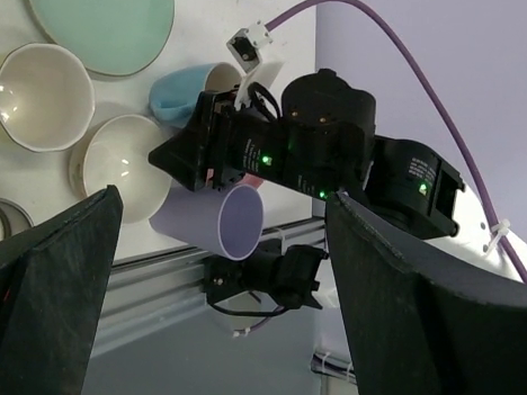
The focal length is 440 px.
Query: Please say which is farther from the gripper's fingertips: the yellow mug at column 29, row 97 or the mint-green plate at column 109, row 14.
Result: The mint-green plate
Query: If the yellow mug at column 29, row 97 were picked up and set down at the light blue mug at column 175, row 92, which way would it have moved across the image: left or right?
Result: Right
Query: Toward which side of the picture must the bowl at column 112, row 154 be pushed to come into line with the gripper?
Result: Right
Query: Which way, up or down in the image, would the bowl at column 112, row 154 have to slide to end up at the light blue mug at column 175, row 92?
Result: Up
